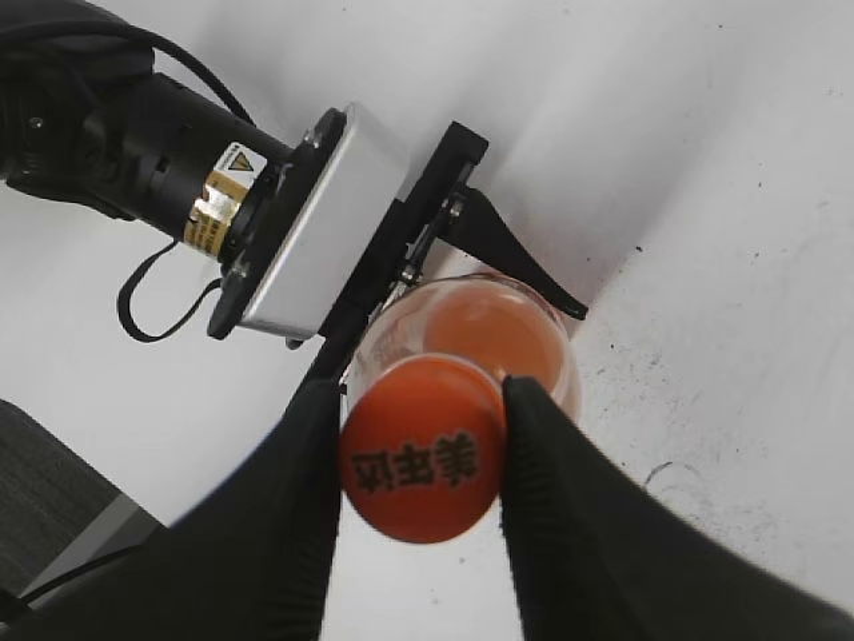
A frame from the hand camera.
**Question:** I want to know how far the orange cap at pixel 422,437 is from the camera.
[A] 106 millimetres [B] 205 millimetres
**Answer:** [A] 106 millimetres

